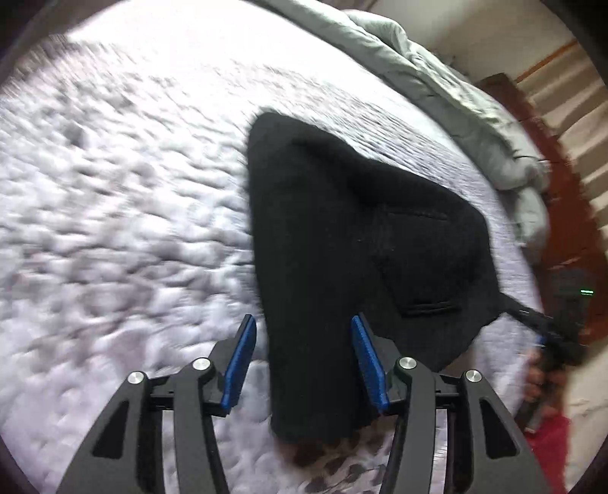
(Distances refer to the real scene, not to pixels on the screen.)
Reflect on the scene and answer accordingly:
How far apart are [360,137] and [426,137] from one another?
31.8 centimetres

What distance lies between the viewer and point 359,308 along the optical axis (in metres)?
0.125

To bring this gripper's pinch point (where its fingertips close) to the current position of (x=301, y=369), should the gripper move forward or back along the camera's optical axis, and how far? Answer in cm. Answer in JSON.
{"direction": "back", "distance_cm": 3.1}

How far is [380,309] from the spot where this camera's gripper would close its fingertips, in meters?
0.046

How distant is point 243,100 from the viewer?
207 millimetres

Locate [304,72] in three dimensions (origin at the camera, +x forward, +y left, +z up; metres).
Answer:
(0.328, -0.001, 0.341)

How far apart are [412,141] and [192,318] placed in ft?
1.576

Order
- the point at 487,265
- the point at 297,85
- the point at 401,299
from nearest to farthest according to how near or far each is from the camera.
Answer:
1. the point at 401,299
2. the point at 487,265
3. the point at 297,85

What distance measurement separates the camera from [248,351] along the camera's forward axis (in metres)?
0.093

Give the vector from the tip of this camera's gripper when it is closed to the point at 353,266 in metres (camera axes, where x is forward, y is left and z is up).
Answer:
(0.001, -0.028, 0.030)

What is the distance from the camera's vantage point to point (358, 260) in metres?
0.135

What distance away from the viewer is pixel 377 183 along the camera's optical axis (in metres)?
0.153

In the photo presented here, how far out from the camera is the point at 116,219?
4.16 inches

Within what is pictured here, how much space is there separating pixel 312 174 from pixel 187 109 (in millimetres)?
147

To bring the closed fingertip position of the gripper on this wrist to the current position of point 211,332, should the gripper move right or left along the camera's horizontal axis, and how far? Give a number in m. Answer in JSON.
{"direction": "left", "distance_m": 0.051}

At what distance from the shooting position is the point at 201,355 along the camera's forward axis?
109mm

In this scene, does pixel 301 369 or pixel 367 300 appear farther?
pixel 367 300

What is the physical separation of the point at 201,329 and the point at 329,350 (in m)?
0.069

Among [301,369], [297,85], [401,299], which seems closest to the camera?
[301,369]

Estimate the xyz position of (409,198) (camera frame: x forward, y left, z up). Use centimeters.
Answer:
(16.7, -8.3, 4.7)

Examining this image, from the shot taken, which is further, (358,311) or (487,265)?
(487,265)

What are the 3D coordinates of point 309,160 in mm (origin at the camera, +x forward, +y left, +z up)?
(131, -4, 59)

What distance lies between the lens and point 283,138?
0.419 ft

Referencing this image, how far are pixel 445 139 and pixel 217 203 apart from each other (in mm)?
734

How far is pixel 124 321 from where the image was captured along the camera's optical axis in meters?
0.093

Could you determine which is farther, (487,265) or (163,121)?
(487,265)

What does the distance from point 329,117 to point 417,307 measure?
259 millimetres
